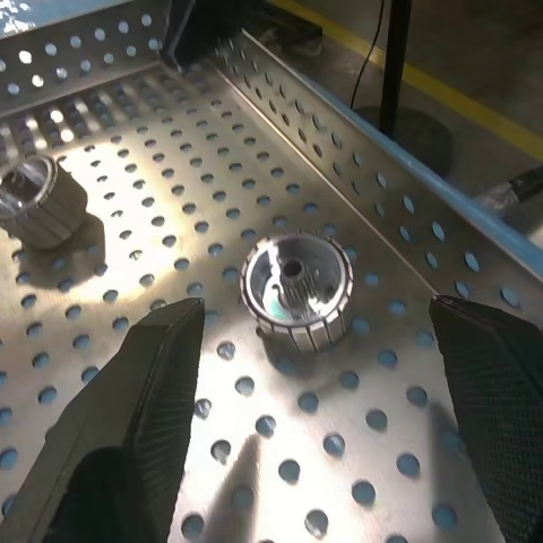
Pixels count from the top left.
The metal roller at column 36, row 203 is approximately 3.9 centimetres in width.
